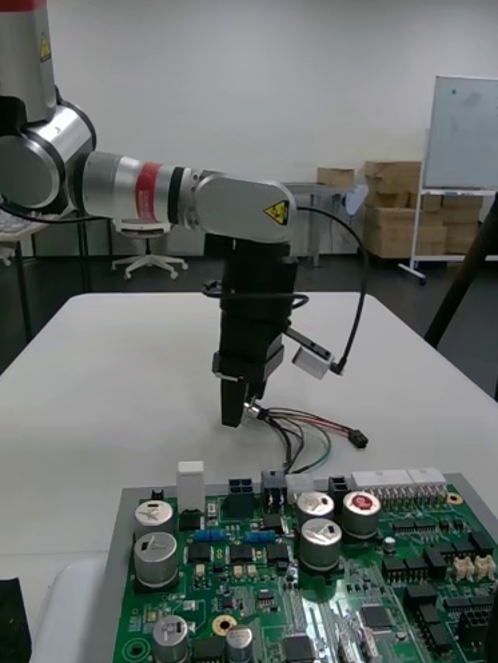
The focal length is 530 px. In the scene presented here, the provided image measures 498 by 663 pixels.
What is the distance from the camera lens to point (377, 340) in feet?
3.193

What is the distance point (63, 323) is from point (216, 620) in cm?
92.3

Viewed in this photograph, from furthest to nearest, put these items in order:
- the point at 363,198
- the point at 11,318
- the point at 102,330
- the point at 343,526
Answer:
the point at 363,198
the point at 11,318
the point at 102,330
the point at 343,526

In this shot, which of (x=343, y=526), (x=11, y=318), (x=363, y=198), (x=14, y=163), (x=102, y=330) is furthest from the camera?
(x=363, y=198)

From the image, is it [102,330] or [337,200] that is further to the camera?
[337,200]

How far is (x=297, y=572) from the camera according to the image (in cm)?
22.6

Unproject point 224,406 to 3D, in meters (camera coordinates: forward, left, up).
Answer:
(0.614, 0.028, -0.087)

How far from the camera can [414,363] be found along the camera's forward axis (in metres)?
0.863

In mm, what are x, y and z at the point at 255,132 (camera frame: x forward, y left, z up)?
(5033, -65, 1899)

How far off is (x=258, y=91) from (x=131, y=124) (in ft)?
4.012

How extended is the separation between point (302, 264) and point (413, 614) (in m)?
5.270

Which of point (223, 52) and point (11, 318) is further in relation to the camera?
point (223, 52)

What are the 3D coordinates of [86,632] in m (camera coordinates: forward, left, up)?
(0.236, 0.074, -0.137)

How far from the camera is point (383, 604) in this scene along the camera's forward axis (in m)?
0.210

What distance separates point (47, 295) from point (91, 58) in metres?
2.252

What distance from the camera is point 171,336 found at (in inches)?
38.47

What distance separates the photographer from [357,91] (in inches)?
198.11

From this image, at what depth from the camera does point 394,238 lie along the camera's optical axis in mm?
5124

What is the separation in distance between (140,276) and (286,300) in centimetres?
427.4

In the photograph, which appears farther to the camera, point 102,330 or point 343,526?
point 102,330

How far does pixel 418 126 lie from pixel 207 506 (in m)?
5.629

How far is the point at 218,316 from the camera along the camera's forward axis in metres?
1.097

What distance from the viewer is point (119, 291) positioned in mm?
4277
